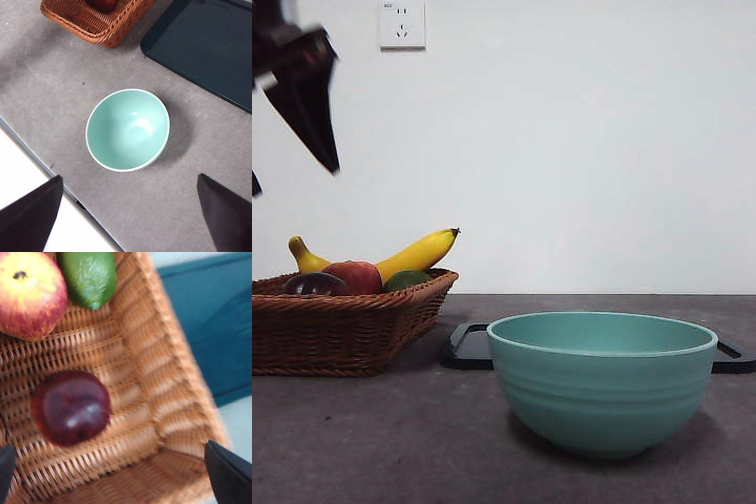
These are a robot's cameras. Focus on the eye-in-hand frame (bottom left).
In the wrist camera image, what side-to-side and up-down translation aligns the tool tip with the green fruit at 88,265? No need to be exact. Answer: 2 centimeters to the left and 8 centimeters up
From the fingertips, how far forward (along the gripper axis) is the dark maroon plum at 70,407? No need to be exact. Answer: 8 centimeters
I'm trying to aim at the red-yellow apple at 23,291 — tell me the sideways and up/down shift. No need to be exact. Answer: 7 centimeters to the left and 6 centimeters up
